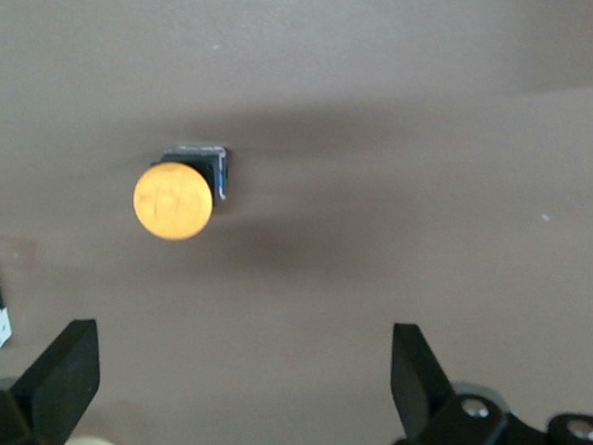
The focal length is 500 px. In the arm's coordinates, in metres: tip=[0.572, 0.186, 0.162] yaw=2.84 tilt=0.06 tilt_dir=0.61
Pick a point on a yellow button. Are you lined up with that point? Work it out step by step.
Yellow button: at (172, 201)
Going straight down, the gripper lands at: (272, 205)
Offset right in the picture: about -0.045 m
Offset up in the picture: about 0.024 m
Picture right, in the arm's axes = (cos(yaw), sin(yaw)) = (cos(2.84), sin(2.84)) = (-0.955, 0.297)
Picture up, in the arm's axes = (-sin(yaw), cos(yaw)) = (-0.297, -0.955)
Move = offset right * picture right + offset up * picture up = -0.045 * (-0.955, 0.297) + 0.024 * (-0.297, -0.955) = (0.036, -0.036) m
Goal = tip + move = (0.572, 0.186) + (0.036, -0.036) = (0.608, 0.150) m
Length of the move = sqrt(0.036^2 + (-0.036)^2) = 0.051 m
Lined up (within 0.02 m)? 0.051 >= 0.02, so no
